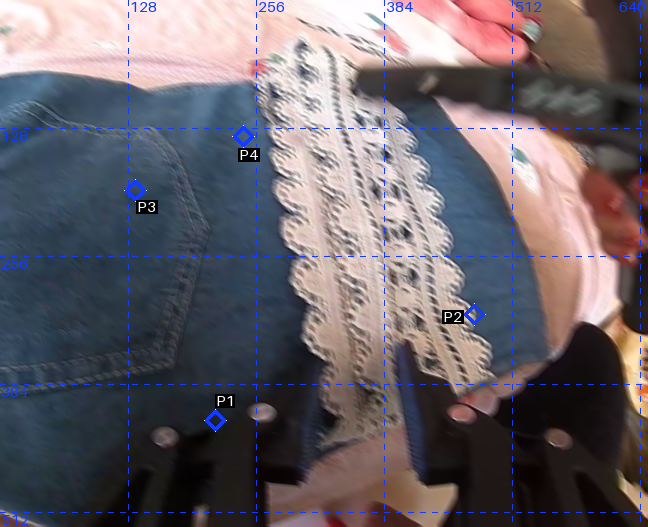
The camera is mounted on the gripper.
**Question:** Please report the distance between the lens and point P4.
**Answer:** 142 mm

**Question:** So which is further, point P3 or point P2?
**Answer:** point P2

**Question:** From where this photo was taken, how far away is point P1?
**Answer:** 90 mm

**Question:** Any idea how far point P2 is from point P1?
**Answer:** 120 mm

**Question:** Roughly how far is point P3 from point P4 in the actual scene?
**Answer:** 59 mm

